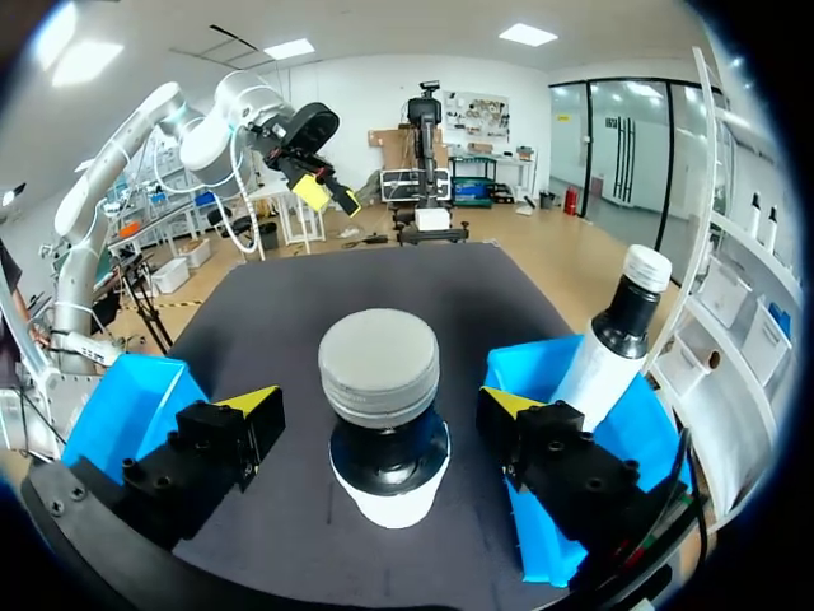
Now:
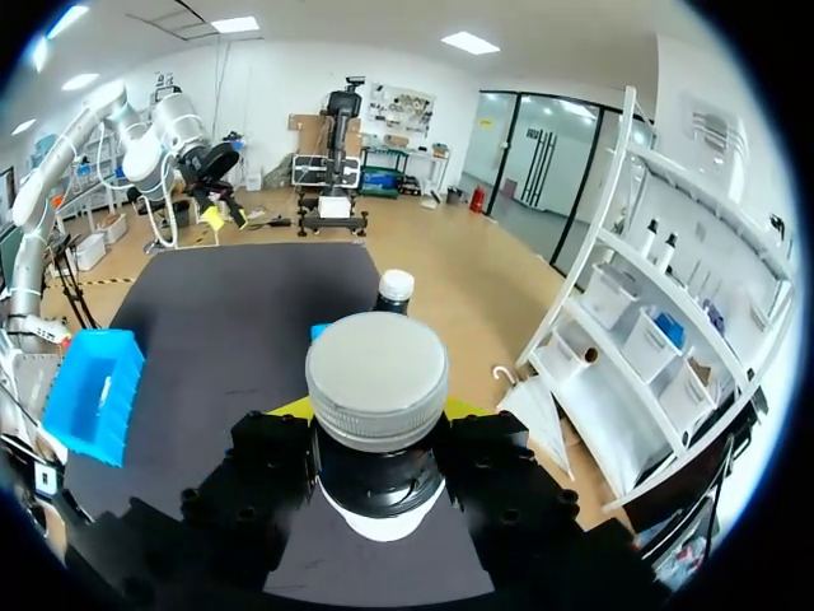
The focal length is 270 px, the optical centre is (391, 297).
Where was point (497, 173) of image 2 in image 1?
[586, 170]
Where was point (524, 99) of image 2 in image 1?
[593, 88]
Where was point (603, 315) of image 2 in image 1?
[723, 311]
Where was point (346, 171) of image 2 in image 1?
[437, 182]
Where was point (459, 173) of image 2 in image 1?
[548, 176]
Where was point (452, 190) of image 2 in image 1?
[544, 194]
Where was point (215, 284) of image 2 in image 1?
[314, 296]
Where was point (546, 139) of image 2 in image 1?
[625, 126]
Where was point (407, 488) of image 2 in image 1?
on the gripper
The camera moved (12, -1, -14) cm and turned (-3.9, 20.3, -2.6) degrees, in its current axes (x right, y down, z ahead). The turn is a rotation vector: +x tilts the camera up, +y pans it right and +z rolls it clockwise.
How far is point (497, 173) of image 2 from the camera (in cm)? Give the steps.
In image 1: (586, 170)
Lens distortion: too large to triangulate
Depth ≈ 373.3 cm
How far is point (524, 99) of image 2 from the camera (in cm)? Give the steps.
In image 1: (593, 88)
Lens distortion: too large to triangulate
Depth ≈ 287.6 cm
